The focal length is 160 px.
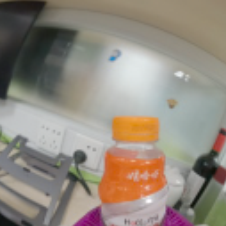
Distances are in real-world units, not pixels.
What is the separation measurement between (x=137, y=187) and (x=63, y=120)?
36.2 centimetres

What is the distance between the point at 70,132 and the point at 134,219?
1.120ft

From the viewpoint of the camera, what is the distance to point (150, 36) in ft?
1.212

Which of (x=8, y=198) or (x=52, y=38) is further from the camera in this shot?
(x=52, y=38)

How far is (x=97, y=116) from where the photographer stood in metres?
0.423

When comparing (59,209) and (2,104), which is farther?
(2,104)

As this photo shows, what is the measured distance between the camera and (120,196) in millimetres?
87

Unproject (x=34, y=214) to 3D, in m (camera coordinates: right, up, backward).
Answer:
(-0.165, -0.188, -0.230)

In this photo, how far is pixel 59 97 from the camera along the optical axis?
426 millimetres

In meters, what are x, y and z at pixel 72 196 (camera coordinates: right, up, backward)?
(-0.106, -0.197, -0.331)

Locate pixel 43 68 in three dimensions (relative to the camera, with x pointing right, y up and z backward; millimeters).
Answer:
(-208, 140, -419)

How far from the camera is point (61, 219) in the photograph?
9.25 inches

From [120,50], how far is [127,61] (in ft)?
0.119

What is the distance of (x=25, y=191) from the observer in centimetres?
28.3

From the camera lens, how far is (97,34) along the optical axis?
39.5cm

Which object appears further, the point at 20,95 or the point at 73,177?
the point at 20,95

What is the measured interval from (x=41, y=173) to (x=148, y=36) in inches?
18.25

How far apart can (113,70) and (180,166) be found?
1.089 ft

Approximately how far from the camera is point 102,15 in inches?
14.74

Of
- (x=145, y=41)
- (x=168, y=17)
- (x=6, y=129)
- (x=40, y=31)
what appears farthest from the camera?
(x=6, y=129)

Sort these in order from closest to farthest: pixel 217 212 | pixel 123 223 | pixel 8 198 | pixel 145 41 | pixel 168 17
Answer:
1. pixel 123 223
2. pixel 217 212
3. pixel 8 198
4. pixel 168 17
5. pixel 145 41

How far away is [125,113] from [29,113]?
0.926 ft

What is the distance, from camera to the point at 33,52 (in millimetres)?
414
